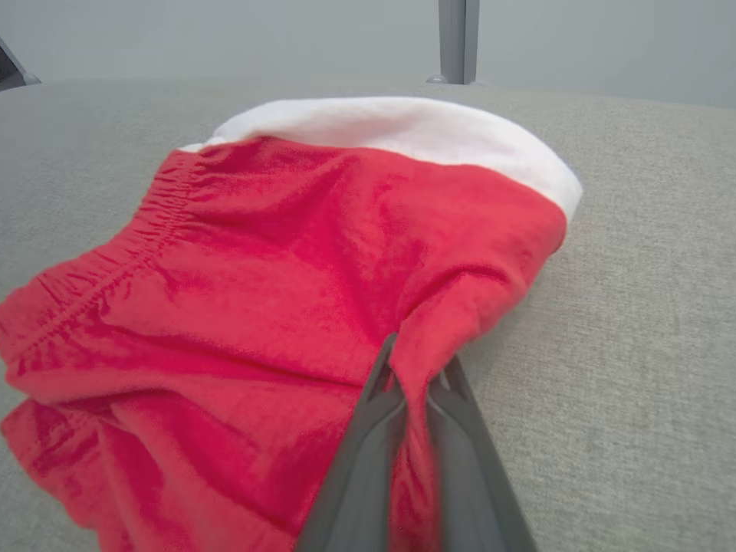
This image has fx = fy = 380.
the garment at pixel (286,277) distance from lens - 13.4 centimetres
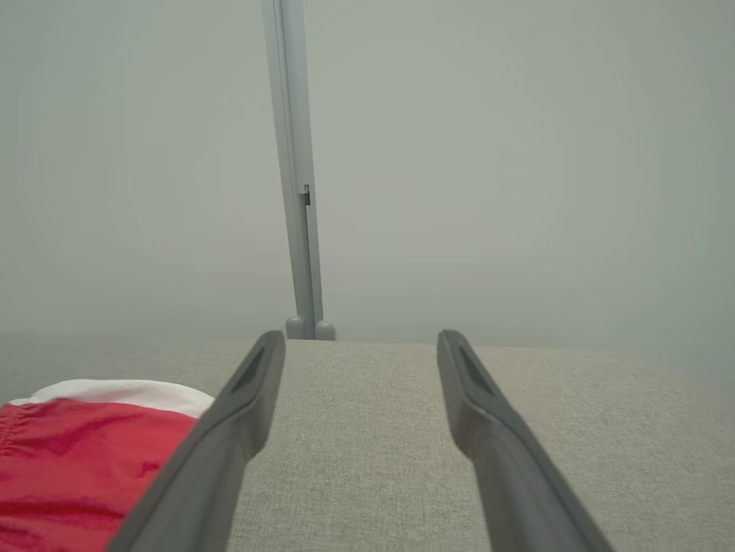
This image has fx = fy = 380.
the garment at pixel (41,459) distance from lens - 21.4 centimetres
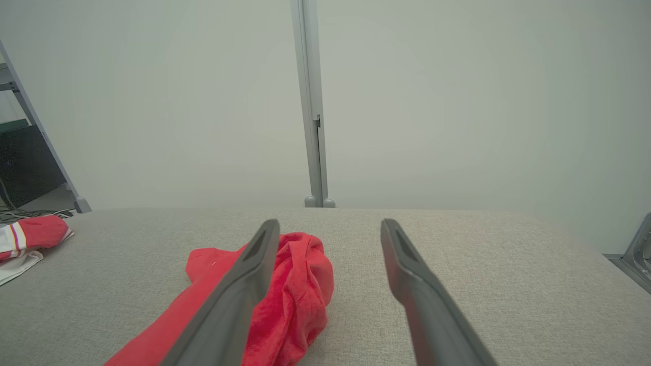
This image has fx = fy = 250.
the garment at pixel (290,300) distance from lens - 18.7 centimetres
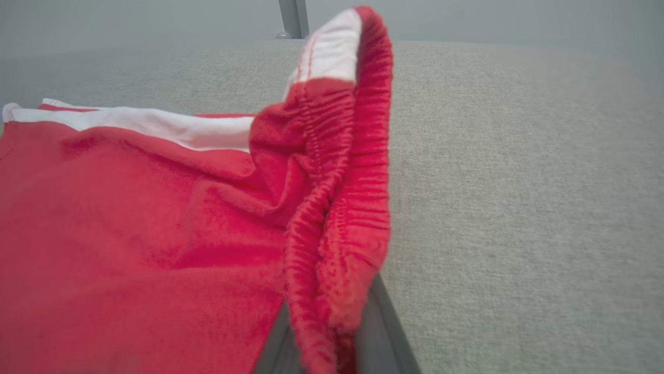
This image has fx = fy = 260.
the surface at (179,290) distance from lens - 11.1 centimetres
